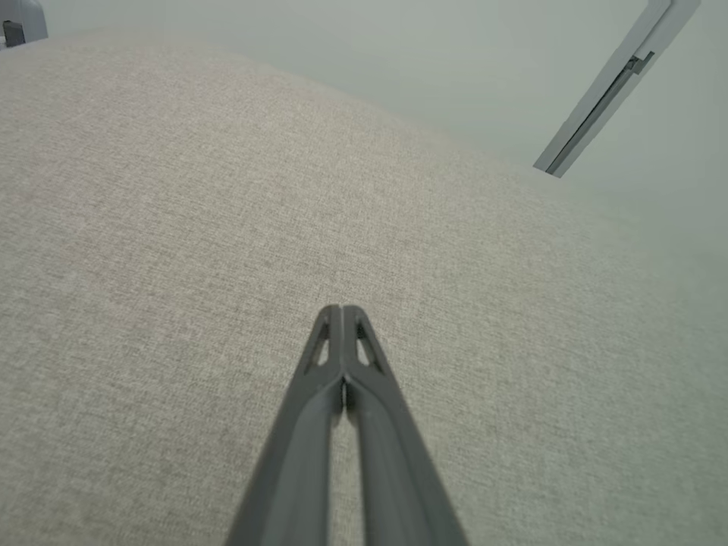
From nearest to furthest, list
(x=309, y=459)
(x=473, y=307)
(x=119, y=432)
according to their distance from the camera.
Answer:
1. (x=309, y=459)
2. (x=119, y=432)
3. (x=473, y=307)

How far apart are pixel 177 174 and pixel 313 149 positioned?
99 mm

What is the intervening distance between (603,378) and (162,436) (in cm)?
21.1

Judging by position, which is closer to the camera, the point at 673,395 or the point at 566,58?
the point at 673,395

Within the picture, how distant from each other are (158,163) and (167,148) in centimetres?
1.8

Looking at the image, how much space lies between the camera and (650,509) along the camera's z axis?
0.159 metres

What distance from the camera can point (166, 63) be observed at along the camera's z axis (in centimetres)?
31.3

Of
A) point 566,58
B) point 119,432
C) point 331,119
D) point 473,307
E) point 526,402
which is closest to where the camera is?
point 119,432

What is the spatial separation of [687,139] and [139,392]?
89.3 cm

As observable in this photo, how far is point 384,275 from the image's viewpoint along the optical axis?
0.650ft

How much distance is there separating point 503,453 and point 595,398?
70mm

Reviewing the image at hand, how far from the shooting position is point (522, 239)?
27.0 cm

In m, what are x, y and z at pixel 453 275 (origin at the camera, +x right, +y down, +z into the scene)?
(0.052, 0.002, 0.216)

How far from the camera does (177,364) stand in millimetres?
135

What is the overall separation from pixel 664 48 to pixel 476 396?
0.726 m

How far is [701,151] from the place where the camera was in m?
0.674

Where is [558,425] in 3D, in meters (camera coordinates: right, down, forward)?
(0.090, 0.071, 0.171)

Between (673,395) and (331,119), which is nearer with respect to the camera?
(673,395)

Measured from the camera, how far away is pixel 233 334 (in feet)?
0.490

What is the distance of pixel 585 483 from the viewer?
157 mm

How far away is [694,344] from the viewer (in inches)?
9.98

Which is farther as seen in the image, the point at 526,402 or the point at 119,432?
the point at 526,402

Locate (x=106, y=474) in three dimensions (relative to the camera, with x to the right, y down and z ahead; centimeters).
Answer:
(-8.0, 6.3, 10.8)
